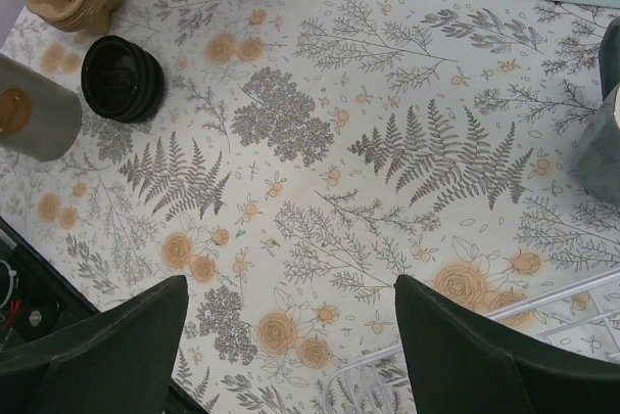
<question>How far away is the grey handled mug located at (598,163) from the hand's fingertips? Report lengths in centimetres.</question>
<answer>24.0 cm</answer>
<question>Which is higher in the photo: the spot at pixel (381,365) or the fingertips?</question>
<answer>the fingertips</answer>
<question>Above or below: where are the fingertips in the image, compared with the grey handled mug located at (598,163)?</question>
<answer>below</answer>
